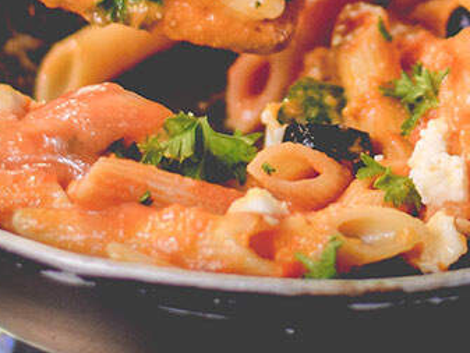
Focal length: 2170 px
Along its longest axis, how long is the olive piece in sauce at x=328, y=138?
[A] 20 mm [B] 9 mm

[A]

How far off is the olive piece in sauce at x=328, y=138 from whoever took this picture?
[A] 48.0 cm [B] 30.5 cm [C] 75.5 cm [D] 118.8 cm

[A]

